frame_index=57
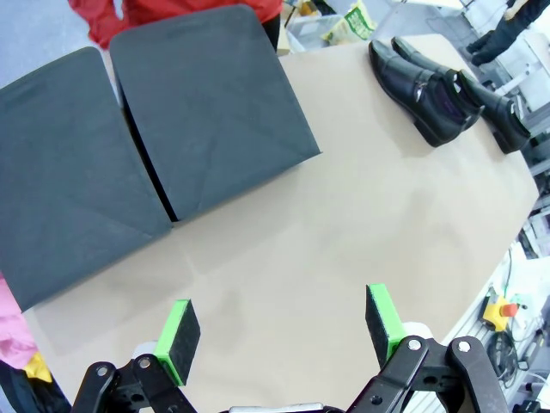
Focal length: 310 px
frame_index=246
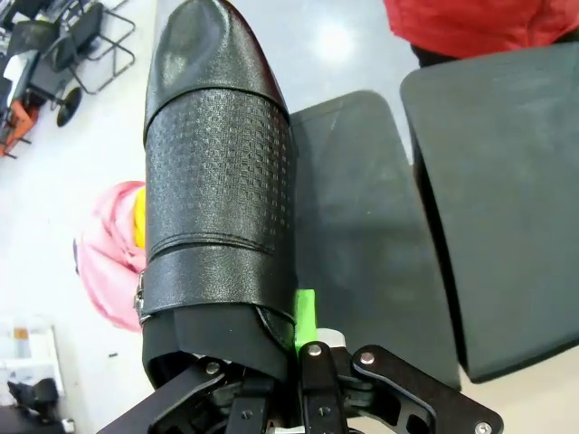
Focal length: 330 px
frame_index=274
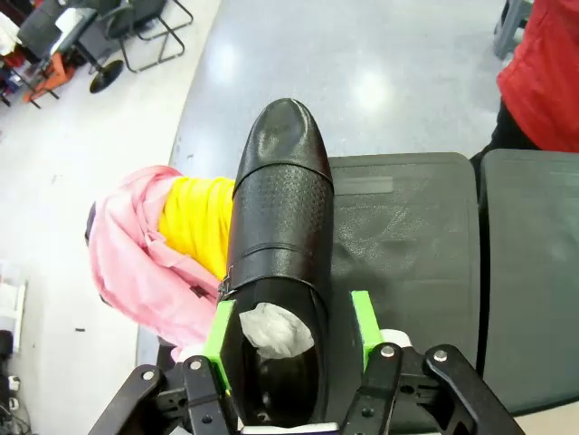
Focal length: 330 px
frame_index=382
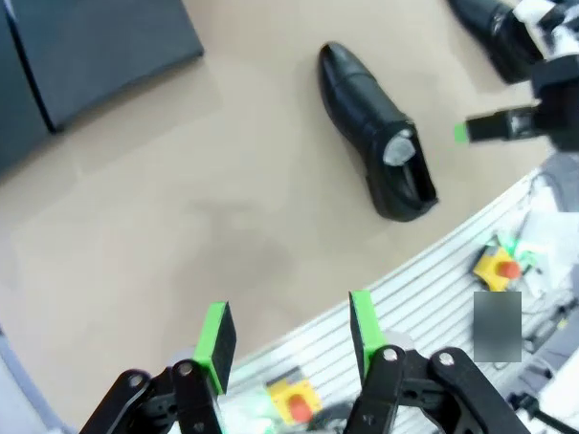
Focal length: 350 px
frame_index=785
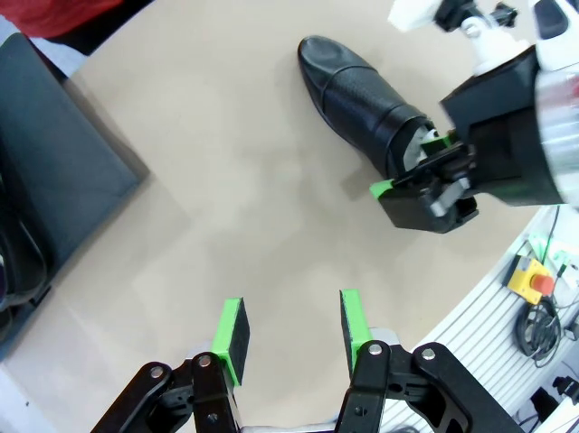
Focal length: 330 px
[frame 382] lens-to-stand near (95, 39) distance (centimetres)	34.3
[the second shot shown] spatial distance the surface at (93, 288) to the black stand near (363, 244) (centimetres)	66.4
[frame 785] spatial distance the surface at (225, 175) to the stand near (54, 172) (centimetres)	19.8
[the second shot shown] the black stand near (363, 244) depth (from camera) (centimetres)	23.7
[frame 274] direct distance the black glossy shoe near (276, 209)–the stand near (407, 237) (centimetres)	11.6
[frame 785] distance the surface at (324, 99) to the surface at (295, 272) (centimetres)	20.4
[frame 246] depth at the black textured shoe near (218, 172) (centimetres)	11.7
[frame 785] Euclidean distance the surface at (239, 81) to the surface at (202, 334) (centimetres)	31.9
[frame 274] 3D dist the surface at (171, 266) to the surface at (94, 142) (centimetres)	187.1
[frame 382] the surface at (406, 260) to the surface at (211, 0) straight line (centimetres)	49.5
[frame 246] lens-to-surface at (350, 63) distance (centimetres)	140.3
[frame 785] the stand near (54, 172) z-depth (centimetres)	28.3
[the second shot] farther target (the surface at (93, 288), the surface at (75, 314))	surface at (75, 314)
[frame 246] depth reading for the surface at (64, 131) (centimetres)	212.5
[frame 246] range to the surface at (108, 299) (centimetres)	65.8
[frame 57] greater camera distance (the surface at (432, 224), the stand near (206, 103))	surface at (432, 224)
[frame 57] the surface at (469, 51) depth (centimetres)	248.6
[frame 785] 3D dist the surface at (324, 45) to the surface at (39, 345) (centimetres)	58.0
